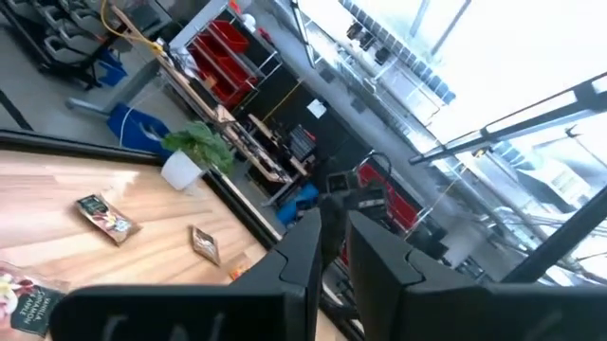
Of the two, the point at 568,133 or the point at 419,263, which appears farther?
the point at 568,133

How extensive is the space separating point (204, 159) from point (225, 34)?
187.44 inches

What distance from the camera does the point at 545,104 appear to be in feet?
6.51

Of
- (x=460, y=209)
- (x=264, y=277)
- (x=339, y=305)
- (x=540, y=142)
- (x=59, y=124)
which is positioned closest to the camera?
(x=264, y=277)

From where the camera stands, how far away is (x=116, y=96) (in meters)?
2.67

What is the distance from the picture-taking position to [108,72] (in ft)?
9.80

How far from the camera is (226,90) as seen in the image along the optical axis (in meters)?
4.80

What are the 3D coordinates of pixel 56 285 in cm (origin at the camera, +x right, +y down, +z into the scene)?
(-22.5, 10.1, 27.4)

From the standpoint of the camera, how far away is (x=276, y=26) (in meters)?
4.77

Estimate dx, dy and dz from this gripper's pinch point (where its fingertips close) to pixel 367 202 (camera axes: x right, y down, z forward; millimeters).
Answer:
(107, 36, 475)

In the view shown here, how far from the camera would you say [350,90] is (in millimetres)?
4567

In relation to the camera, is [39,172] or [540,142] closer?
[39,172]

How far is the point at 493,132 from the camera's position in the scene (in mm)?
2627

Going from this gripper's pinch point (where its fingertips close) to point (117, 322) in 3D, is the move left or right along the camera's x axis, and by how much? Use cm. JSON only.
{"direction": "left", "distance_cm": 3.2}

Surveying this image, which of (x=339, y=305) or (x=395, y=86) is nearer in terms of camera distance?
(x=339, y=305)

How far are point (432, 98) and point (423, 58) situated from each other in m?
0.60

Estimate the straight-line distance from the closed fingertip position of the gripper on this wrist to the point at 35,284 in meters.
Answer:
0.29

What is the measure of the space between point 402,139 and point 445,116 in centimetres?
65.7

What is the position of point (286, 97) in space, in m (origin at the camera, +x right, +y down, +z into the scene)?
(-0.292, -1.172, 4.719)

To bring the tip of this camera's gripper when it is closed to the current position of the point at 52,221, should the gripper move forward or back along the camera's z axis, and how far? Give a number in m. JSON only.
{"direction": "forward", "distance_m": 0.216}

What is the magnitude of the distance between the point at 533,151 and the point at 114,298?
4205 mm

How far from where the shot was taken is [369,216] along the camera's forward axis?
1.888 ft

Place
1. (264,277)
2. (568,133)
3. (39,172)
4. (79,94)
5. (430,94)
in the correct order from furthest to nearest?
(430,94), (568,133), (79,94), (39,172), (264,277)

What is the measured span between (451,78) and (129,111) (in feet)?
11.01

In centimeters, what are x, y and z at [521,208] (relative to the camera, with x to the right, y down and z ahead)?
(268.3, 44.3, 379.3)

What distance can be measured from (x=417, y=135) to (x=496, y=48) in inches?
65.50

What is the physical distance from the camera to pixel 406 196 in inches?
170.82
